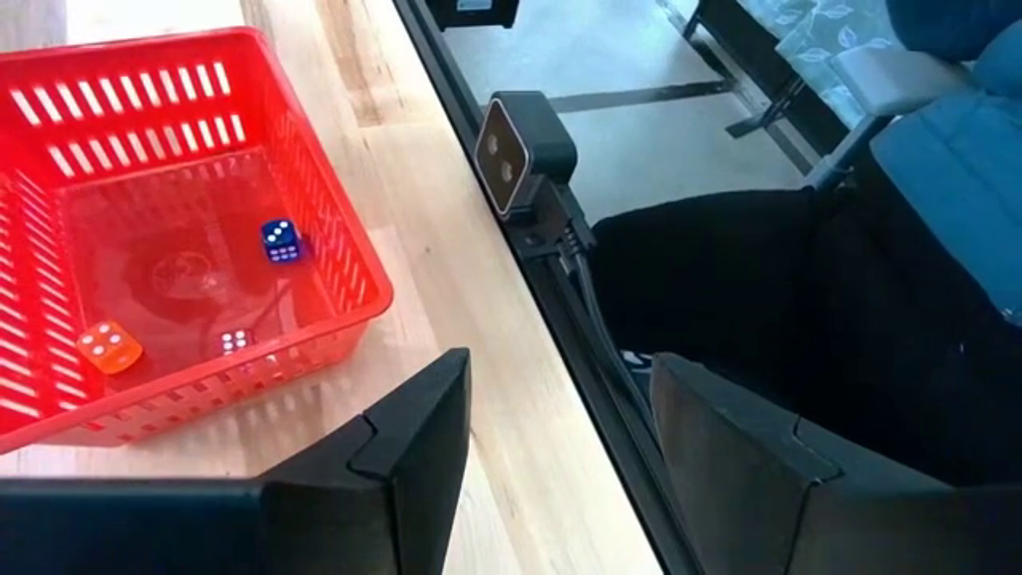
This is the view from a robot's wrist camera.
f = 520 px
**To guide a person at the camera from the orange die seen at 106,347 to the blue die seen at 281,240, do I say go right or left?
1: left 2: right**
2

**If the blue die seen at 281,240 is handed over to where the orange die seen at 106,347 sits, which way does it travel in the image, left or right?
1: right 2: left**
2

